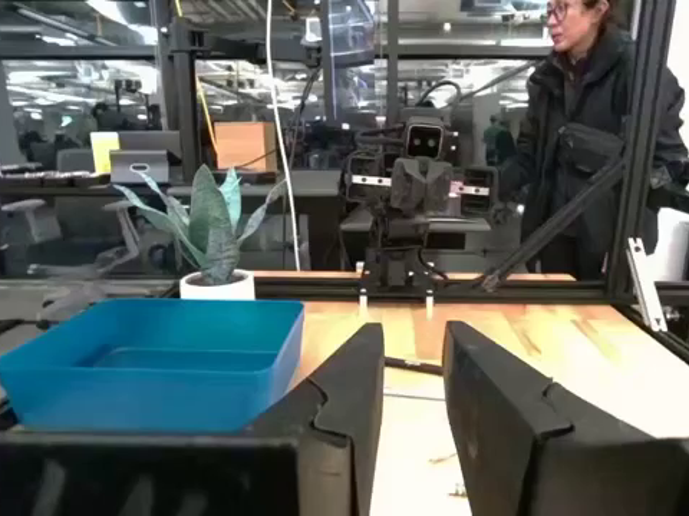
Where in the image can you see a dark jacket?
(584,116)

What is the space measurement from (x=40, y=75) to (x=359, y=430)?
384.4 cm

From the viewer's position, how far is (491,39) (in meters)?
2.836

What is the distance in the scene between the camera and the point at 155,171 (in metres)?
1.817

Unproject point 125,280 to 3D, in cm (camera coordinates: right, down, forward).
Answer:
(-134.9, 13.8, 294.8)

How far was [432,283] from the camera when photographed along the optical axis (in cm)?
75.6

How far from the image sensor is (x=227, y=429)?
1.402 feet

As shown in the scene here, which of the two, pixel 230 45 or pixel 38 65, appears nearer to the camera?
pixel 230 45

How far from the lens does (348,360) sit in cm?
8.2

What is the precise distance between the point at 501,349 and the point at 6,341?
124.61 inches

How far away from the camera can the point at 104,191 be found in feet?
6.043

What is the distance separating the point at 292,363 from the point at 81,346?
251 millimetres

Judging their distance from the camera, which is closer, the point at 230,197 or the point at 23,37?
the point at 230,197

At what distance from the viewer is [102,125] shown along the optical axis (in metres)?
3.176

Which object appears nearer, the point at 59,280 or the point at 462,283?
the point at 462,283

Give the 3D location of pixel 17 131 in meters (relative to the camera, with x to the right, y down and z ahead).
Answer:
(-2.159, -0.842, 3.194)

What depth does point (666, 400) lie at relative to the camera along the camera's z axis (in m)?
0.443

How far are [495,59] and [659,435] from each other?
2.922 meters
